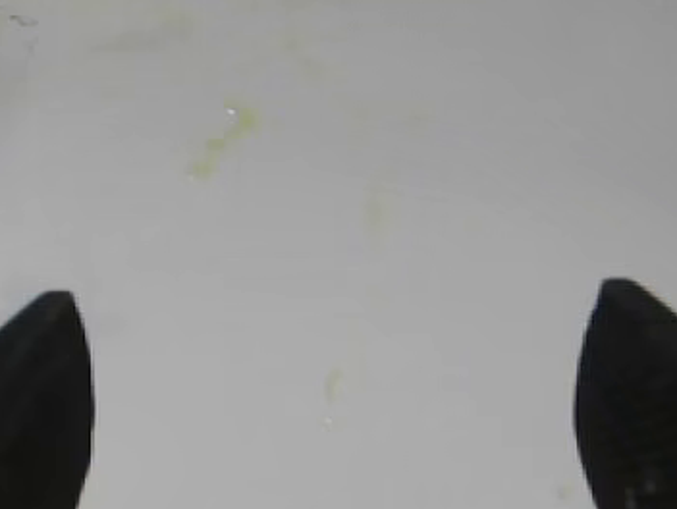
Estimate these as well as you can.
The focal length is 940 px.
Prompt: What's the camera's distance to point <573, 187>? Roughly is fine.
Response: Depth: 40 cm.

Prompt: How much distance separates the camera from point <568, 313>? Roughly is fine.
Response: It's roughly 36 cm from the lens.

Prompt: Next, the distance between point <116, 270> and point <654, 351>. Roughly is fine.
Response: Roughly 28 cm.

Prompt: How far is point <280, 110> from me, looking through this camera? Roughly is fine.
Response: The camera is 41 cm from point <280, 110>.

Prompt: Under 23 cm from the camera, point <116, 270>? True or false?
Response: False.

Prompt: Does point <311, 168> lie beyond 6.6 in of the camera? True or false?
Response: True.

